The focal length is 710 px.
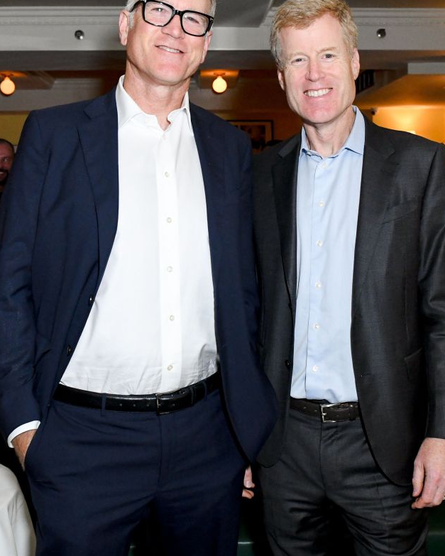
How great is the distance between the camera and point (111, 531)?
5.45ft

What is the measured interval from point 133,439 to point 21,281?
44 centimetres

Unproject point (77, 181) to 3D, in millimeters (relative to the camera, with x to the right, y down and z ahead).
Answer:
(-333, -222, 1640)

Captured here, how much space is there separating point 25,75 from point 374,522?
28.0ft

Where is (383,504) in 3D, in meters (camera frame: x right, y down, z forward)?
(0.39, 0.55, 1.73)

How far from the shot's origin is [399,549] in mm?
1732

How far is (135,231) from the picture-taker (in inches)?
65.1

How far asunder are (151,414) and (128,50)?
892 millimetres

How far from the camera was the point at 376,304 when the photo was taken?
168cm

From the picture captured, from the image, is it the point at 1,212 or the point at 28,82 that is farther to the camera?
the point at 28,82

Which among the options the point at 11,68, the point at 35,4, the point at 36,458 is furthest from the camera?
the point at 11,68

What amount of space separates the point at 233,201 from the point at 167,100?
0.97 feet

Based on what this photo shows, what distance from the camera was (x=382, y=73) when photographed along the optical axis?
891cm

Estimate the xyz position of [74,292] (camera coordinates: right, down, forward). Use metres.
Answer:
(-0.33, 0.03, 1.60)

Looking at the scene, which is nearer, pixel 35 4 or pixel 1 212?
pixel 1 212

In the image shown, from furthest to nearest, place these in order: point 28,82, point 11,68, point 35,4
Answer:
point 28,82
point 11,68
point 35,4

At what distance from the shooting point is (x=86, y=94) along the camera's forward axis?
34.0 ft

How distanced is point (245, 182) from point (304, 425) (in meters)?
0.65

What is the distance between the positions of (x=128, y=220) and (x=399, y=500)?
37.2 inches

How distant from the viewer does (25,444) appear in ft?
5.24

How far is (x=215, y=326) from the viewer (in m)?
1.75

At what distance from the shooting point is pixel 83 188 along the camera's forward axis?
164 cm

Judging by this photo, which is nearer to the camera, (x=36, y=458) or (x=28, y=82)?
(x=36, y=458)
